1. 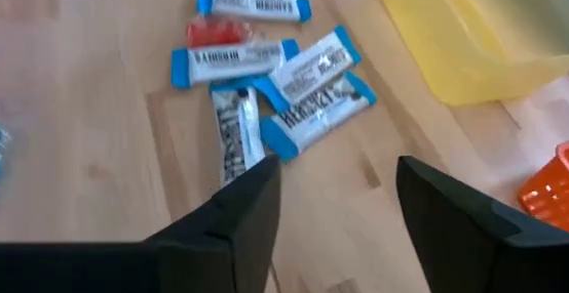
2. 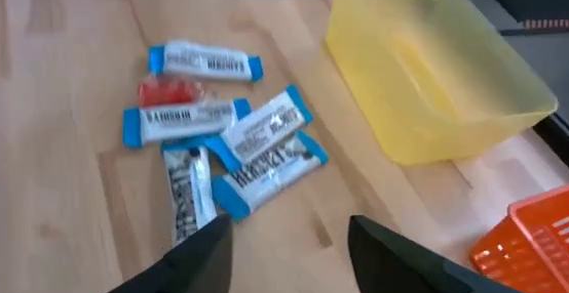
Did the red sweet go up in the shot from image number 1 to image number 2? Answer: no
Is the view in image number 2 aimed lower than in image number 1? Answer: no
